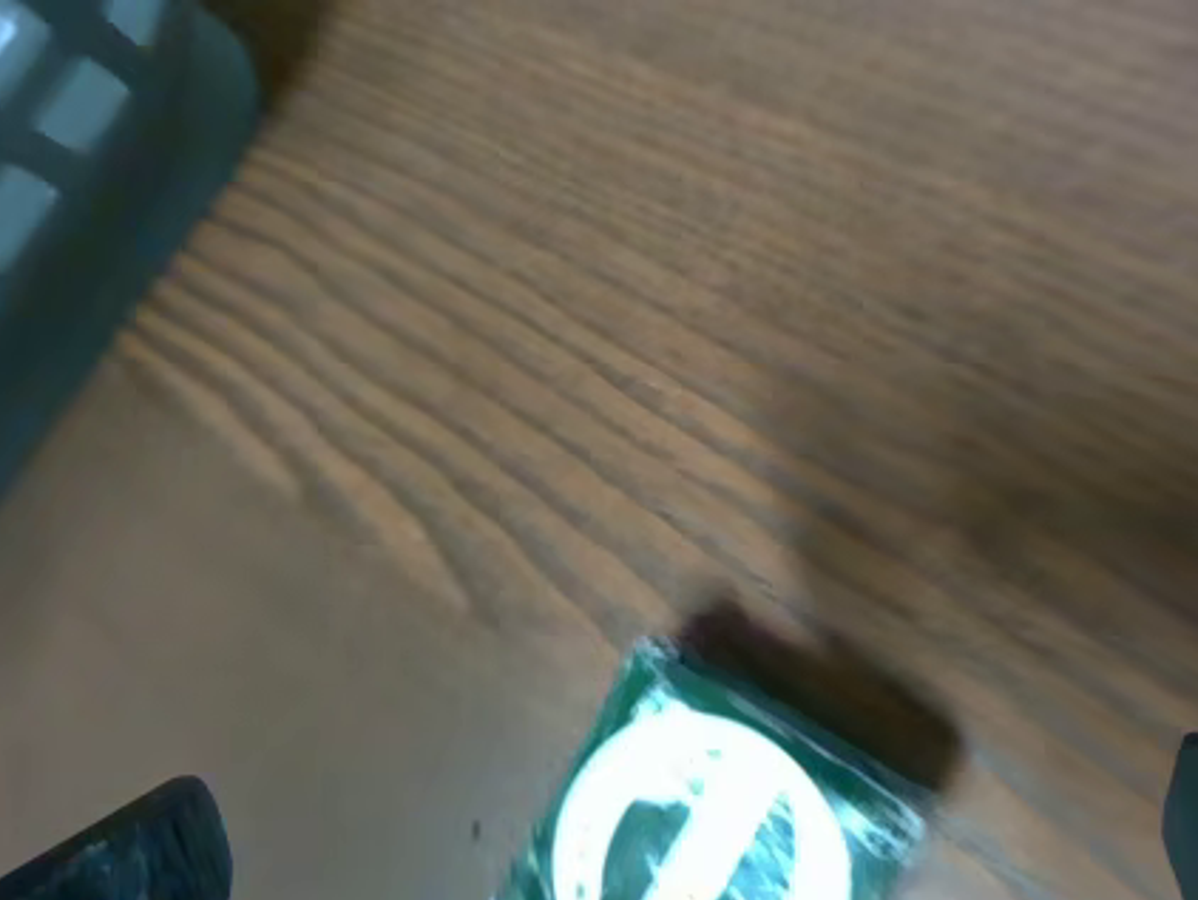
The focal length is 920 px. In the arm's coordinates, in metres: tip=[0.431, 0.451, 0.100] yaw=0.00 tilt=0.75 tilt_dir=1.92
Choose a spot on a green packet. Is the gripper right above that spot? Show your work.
Green packet: at (716, 855)
Spot straight below the gripper: (801, 809)
Offset right in the picture ≈ -0.016 m
Offset up in the picture ≈ -0.008 m
Picture right, in the arm's axes = (cos(yaw), sin(yaw)) = (cos(0.00), sin(0.00)) = (1.000, 0.000)
Picture up, in the arm's axes = (-sin(yaw), cos(yaw)) = (0.000, 1.000)
Move = offset right · picture right + offset up · picture up = -0.016 · (1.000, 0.000) + (-0.008) · (0.000, 1.000) = (-0.016, -0.008) m
Target = tip + move = (0.431, 0.451) + (-0.016, -0.008) = (0.415, 0.443) m
Distance to move = √((-0.016)² + (-0.008)²) = 0.018 m
Lined up (within 0.02 m)? 0.018 < 0.02, so yes
